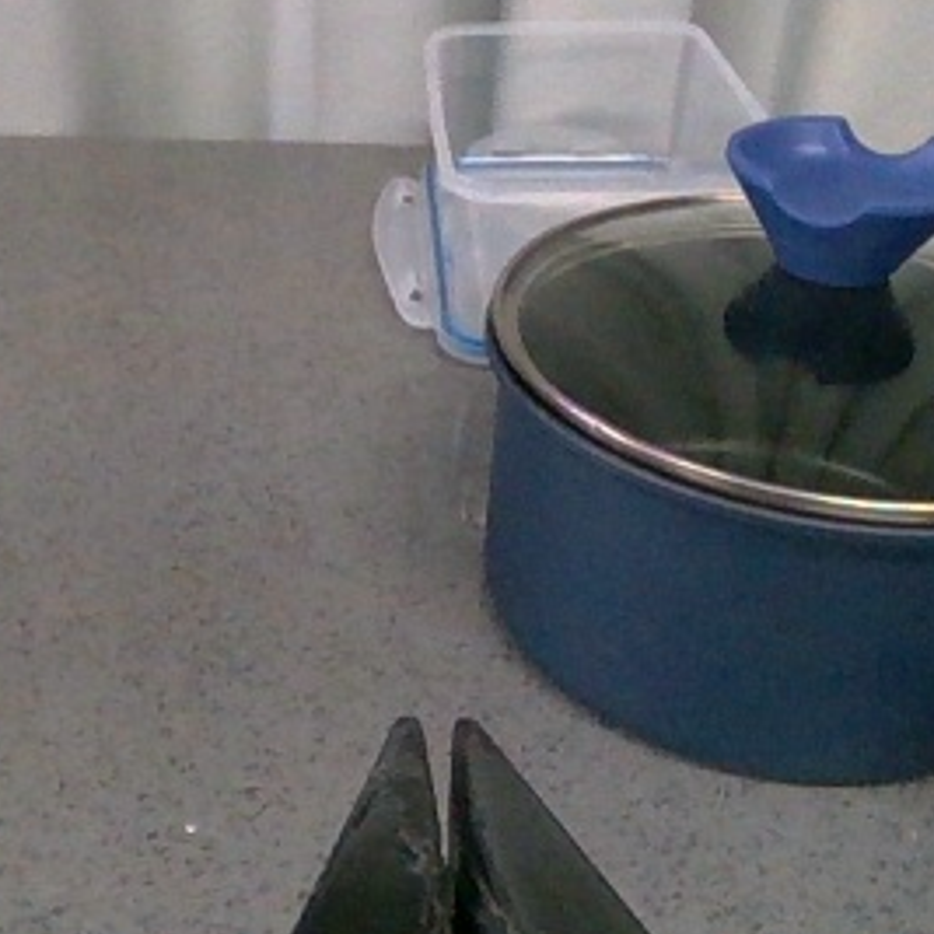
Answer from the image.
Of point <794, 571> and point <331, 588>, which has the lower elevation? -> point <331, 588>
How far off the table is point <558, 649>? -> 1.7 centimetres
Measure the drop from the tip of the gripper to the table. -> 18.6 centimetres
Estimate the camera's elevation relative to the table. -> 25.8 centimetres
